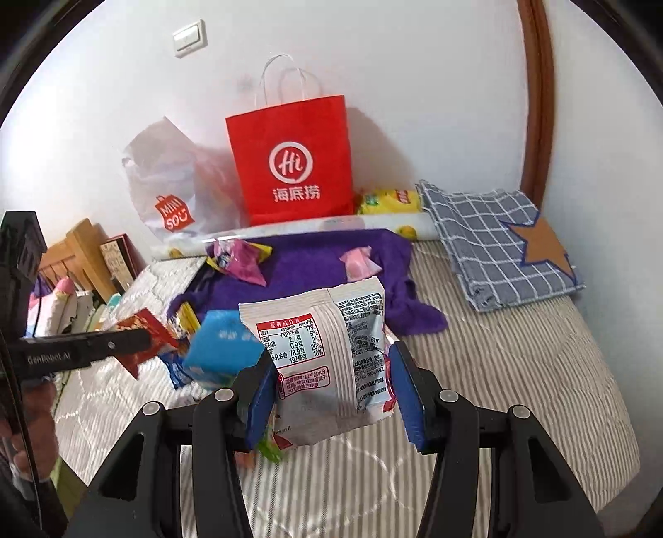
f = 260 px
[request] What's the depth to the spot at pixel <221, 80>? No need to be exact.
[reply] 16 inches
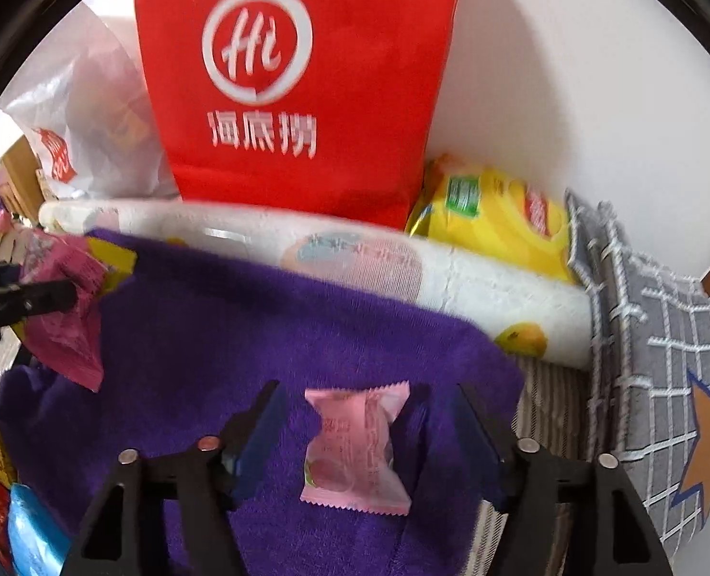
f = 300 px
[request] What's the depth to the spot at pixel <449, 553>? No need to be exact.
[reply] 3 inches
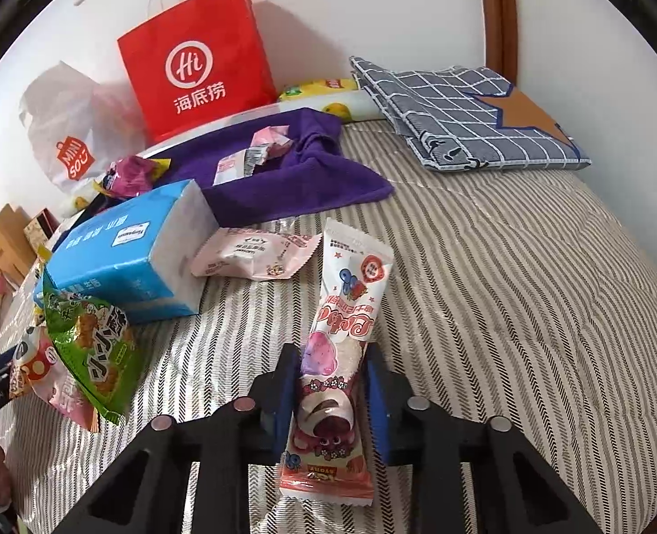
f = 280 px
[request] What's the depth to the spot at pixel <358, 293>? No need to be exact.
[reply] 5 inches
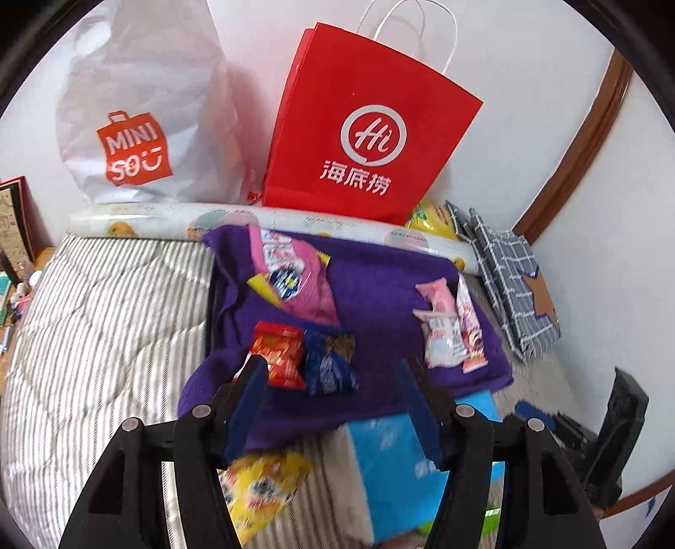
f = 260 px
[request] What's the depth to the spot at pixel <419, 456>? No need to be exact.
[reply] 6 inches
